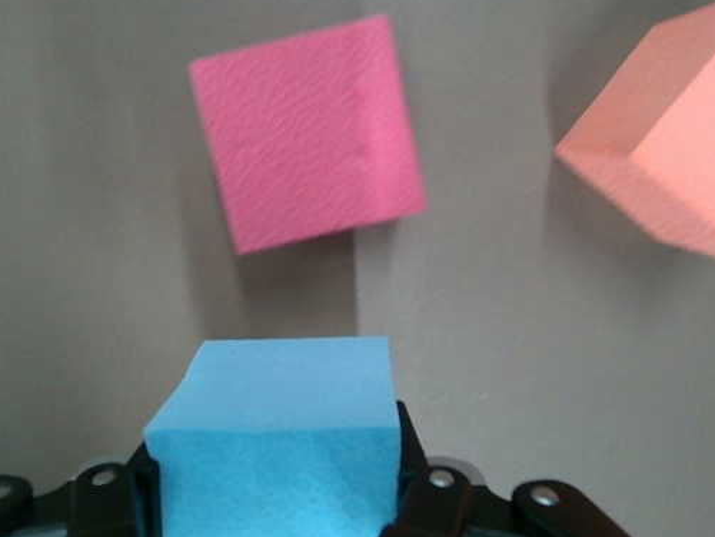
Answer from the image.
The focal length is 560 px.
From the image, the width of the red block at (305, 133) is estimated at 2 in.
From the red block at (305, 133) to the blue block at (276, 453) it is 4 in.
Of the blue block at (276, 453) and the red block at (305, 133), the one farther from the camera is the red block.
